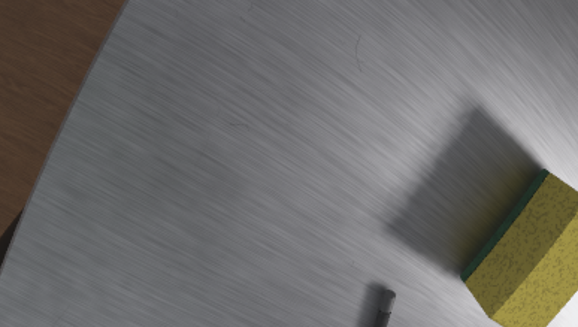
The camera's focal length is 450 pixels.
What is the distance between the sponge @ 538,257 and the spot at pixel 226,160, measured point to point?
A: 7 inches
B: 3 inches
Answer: A
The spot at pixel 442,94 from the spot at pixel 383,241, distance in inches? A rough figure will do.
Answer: 3 inches
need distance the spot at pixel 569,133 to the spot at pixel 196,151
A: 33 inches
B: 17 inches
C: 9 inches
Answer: C
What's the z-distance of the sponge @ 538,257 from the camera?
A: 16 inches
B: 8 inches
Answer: B
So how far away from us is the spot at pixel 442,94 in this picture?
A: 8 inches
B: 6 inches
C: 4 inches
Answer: A
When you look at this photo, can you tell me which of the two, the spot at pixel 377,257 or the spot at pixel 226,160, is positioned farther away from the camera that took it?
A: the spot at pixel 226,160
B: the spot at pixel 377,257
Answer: B
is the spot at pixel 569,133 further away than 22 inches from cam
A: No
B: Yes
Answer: A
